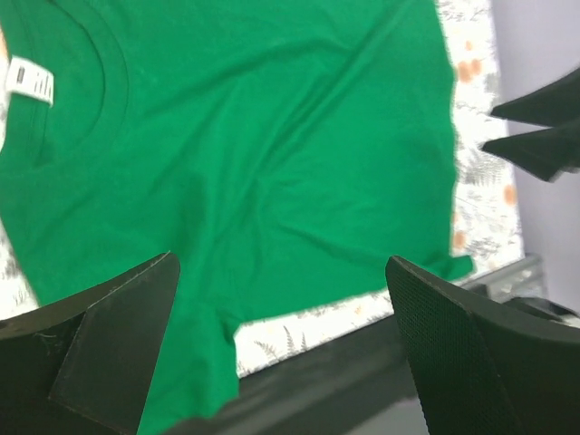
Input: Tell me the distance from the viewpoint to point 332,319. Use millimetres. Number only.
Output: 433
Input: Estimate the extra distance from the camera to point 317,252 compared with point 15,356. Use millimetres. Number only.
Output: 361
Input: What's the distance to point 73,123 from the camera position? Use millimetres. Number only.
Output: 300
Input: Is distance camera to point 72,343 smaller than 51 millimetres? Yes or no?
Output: No.
